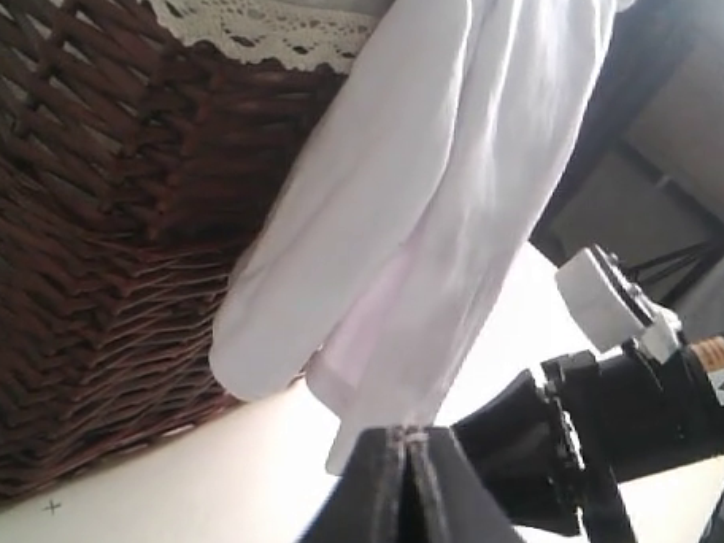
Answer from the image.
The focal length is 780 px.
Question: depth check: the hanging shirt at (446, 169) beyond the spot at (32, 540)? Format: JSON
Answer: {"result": false}

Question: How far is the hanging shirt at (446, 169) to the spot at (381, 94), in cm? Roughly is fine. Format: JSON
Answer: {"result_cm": 4}

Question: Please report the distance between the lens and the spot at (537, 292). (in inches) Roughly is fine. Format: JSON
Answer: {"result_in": 37}

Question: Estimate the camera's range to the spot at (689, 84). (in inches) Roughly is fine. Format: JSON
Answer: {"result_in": 100}

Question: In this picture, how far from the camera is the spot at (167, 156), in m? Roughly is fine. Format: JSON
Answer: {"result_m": 0.30}

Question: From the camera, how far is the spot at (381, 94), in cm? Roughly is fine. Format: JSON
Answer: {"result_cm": 28}

